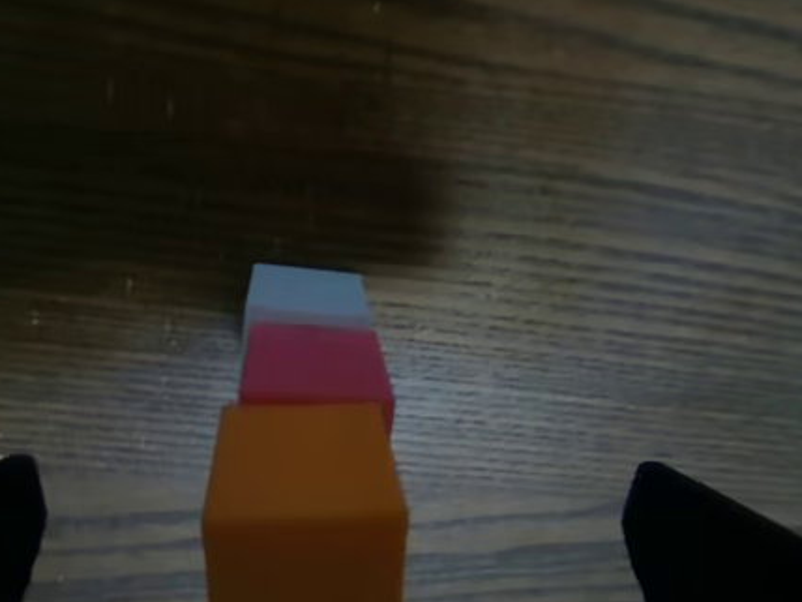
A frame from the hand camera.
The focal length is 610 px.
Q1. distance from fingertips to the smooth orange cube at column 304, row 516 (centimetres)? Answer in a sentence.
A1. The Euclidean distance from the gripper fingertips to the smooth orange cube at column 304, row 516 is 1.8 centimetres.

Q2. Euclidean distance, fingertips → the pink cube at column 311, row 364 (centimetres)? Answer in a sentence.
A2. The gap from the gripper tips to the pink cube at column 311, row 364 is around 2.4 centimetres.

